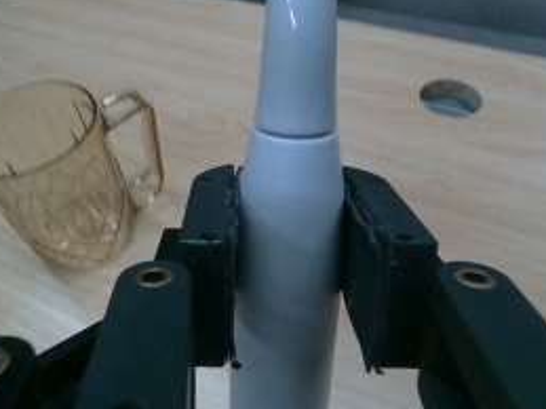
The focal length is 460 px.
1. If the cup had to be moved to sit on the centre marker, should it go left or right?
right
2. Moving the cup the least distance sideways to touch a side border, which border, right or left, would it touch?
left
